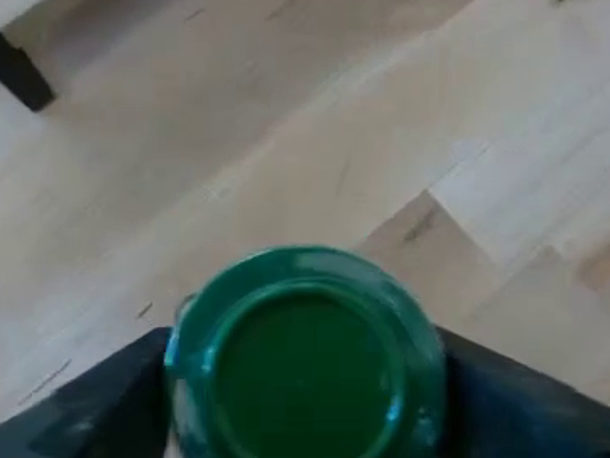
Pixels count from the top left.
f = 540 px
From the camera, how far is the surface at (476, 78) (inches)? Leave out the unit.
8.4
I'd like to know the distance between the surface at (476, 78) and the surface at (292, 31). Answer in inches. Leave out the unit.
2.8
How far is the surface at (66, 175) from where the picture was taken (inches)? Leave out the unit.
7.5
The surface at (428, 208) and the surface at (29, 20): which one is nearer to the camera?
surface at (29, 20)
